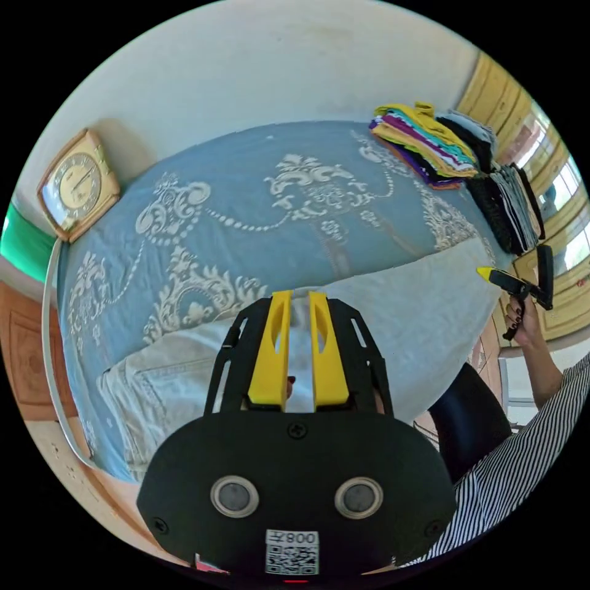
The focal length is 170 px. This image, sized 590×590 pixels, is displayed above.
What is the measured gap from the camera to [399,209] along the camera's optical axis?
455 millimetres

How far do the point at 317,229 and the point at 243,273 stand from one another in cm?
21.0

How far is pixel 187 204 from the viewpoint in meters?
0.409

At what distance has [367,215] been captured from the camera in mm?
434

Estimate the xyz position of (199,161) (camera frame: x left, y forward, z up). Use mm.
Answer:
(363, 461, 517)

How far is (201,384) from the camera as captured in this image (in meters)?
0.262

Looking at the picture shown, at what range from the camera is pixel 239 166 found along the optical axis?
1.497ft

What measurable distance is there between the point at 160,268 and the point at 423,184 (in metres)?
0.990

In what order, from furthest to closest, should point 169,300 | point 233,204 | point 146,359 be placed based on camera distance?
point 233,204 → point 169,300 → point 146,359

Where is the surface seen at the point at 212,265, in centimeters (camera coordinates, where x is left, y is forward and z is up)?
(19.2, 36.9, 7.9)

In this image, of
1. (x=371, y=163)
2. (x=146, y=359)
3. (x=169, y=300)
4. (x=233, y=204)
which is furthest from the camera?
(x=371, y=163)

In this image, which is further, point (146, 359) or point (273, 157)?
point (273, 157)

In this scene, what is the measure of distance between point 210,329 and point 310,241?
0.291 metres

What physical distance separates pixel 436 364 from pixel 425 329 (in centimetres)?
9.6

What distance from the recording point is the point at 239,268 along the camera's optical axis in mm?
370

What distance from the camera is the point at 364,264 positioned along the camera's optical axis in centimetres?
38.8

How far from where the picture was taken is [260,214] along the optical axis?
41.2 centimetres

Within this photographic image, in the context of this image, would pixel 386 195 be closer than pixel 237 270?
No

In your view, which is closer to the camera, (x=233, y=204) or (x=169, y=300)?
(x=169, y=300)

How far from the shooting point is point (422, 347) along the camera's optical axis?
324 millimetres

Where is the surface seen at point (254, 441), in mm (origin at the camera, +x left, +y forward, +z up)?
(14, 44, -46)

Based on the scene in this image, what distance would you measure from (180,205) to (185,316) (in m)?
0.346

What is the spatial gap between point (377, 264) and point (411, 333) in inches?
7.10
